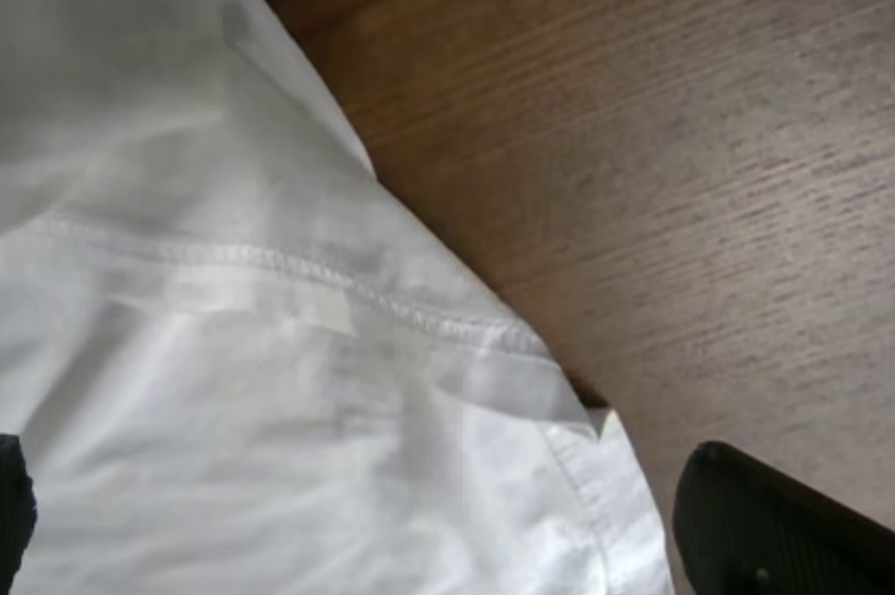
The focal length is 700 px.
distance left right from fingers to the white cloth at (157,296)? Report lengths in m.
0.049 m left.
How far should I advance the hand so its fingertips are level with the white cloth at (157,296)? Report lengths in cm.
7.7 cm.
